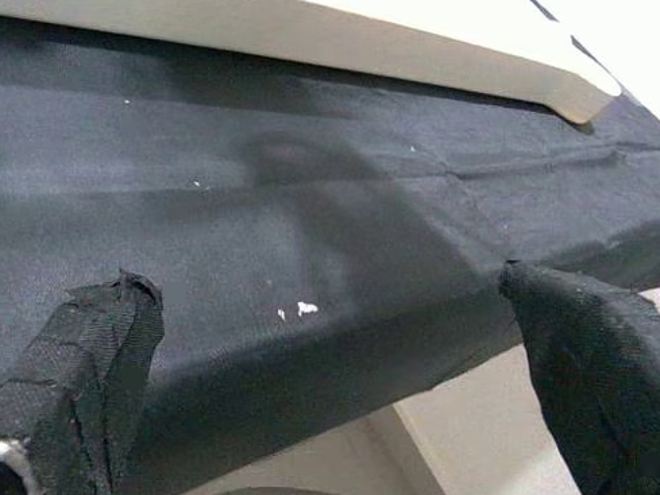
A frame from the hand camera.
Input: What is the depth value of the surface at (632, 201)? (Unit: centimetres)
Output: approximately 44.7 centimetres
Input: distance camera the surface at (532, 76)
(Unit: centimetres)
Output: approximately 44.2 centimetres
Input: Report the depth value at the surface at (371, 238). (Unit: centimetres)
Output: approximately 24.8 centimetres
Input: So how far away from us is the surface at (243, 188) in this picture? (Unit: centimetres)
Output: approximately 22.2 centimetres
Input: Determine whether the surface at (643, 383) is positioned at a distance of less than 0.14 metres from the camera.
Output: yes
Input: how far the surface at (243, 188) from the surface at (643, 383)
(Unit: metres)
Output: approximately 0.173 metres
